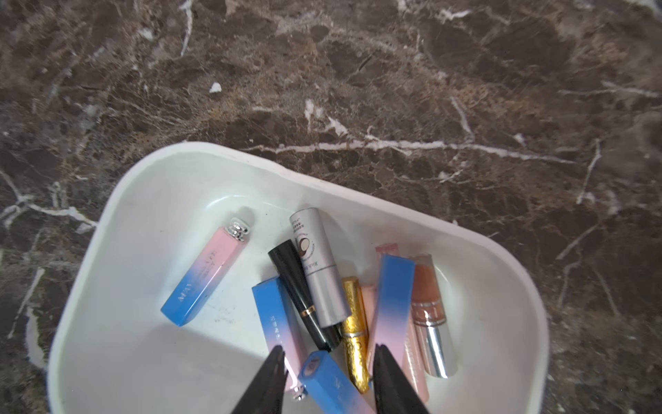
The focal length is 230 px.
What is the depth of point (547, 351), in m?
0.116
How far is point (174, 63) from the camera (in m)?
0.207
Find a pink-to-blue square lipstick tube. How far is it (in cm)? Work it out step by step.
Pixel: (279, 325)
Opposite edges: (267, 344), (300, 335)
Apparent size = sqrt((300 - 267)**2 + (344 - 335)**2) = 34 px
True size ~ 2.3 cm
Distance from the camera = focal length * true size / apparent size = 230 * 2.3 / 34 = 15.6 cm
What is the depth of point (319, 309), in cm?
15.2
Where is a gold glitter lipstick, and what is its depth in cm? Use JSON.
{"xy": [355, 326], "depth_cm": 16.4}
